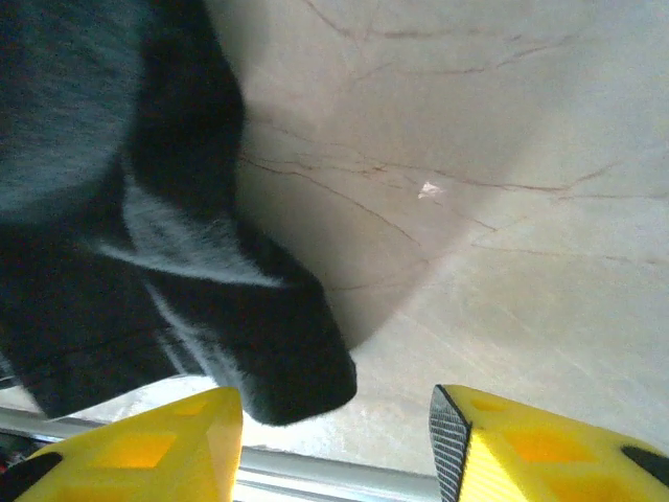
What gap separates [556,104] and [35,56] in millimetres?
92

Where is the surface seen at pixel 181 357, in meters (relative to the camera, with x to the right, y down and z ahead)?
(-0.050, 0.035, 0.137)

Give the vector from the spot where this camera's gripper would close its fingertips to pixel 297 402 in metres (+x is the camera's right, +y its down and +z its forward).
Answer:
(-0.010, 0.004, 0.015)

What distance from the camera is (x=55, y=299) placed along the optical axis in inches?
5.34

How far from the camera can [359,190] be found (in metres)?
0.09

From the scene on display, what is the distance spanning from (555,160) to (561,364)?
0.177ft

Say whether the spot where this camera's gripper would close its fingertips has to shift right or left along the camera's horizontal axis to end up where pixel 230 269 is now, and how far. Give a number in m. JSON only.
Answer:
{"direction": "left", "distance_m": 0.023}

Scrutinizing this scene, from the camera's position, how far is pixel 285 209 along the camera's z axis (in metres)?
0.10

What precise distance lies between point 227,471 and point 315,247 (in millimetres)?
52

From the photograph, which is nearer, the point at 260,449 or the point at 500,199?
the point at 500,199

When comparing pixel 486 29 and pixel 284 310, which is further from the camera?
pixel 284 310

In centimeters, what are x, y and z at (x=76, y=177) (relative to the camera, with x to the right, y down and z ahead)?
(-5.9, -1.8, 9.5)

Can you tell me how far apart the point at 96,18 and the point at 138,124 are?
0.02 metres

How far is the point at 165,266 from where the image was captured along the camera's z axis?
0.10 m

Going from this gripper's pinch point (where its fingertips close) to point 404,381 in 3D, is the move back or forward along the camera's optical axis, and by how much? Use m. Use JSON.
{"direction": "forward", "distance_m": 0.030}

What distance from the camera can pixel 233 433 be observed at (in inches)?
3.45

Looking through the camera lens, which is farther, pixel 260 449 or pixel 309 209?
pixel 260 449

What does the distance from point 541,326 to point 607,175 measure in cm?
3.9

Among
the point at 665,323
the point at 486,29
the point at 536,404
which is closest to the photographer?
the point at 486,29

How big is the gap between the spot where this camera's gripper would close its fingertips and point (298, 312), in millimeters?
24

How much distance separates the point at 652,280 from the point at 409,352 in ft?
0.19

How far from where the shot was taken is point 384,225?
91mm

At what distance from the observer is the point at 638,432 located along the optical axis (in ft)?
0.34

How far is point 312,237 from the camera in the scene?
3.95 inches

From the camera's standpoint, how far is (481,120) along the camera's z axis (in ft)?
0.23

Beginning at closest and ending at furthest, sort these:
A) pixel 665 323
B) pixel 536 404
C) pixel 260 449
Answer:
1. pixel 665 323
2. pixel 536 404
3. pixel 260 449

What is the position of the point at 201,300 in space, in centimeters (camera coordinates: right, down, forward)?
(-3.4, 1.3, 10.9)
